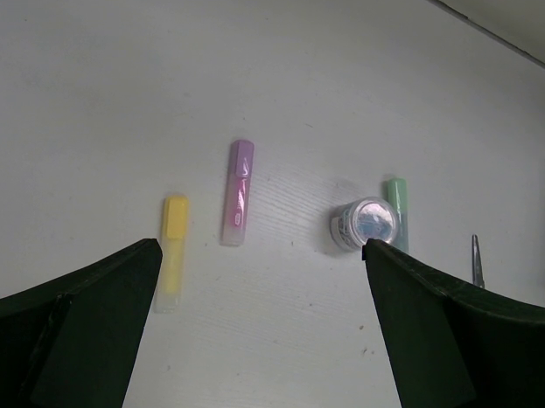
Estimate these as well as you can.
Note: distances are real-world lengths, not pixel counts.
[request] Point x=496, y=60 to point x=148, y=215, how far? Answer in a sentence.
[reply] A string stretched from point x=496, y=60 to point x=148, y=215 would measure 57.1 centimeters.
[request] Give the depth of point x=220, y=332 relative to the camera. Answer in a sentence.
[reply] By my estimate, point x=220, y=332 is 35.6 centimeters from the camera.
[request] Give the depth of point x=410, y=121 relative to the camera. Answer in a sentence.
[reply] The range from the camera to point x=410, y=121 is 47.0 centimeters.
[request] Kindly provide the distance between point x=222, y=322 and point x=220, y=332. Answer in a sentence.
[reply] Between point x=222, y=322 and point x=220, y=332, the distance is 1.0 centimeters.
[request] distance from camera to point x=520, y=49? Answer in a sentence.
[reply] Point x=520, y=49 is at a depth of 57.2 centimeters.
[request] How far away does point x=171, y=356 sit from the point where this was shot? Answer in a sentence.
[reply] From where the picture was taken, point x=171, y=356 is about 34.0 centimeters away.
